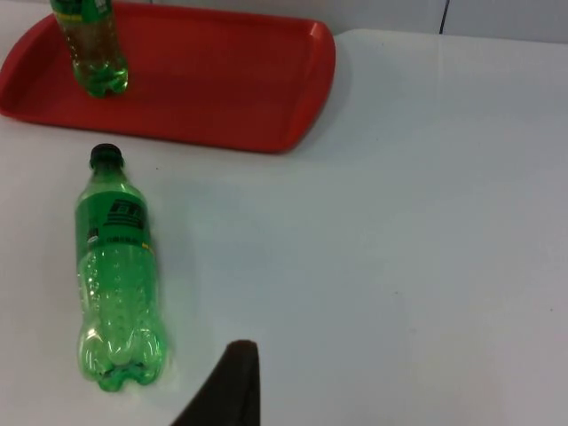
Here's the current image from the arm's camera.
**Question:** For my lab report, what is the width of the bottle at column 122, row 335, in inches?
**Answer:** I'd put it at 2.3in.

